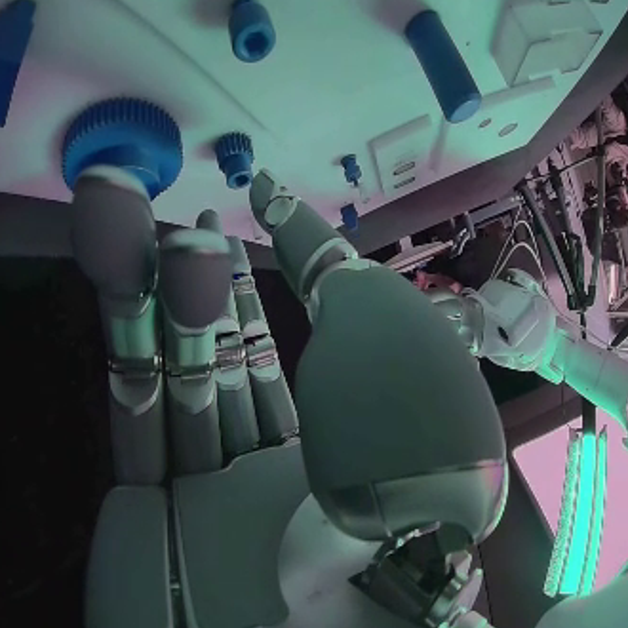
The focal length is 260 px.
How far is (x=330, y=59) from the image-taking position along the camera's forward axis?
0.099m

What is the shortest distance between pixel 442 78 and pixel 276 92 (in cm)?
8.1

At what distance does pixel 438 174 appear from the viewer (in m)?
0.292

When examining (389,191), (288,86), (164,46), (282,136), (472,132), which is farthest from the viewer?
(389,191)

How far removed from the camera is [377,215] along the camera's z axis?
42.3 centimetres

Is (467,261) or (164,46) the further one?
(467,261)

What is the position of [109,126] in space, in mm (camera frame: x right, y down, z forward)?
(-83, -60, 73)

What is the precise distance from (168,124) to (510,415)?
10.332 ft

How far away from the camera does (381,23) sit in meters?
0.082

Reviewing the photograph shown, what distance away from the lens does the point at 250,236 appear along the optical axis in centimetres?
30.2

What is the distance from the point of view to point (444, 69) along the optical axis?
3.36 inches

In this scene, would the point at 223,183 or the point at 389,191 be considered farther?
the point at 389,191

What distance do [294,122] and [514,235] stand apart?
1.755 meters

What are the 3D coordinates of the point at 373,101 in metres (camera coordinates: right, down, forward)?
(0.039, -0.106, 0.138)

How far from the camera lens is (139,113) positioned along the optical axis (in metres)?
0.080

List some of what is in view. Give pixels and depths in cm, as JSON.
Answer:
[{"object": "gear", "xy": [118, 145], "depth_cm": 8.3}]

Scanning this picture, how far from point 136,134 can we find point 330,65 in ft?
0.310

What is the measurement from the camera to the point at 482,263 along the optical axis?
60.01 inches
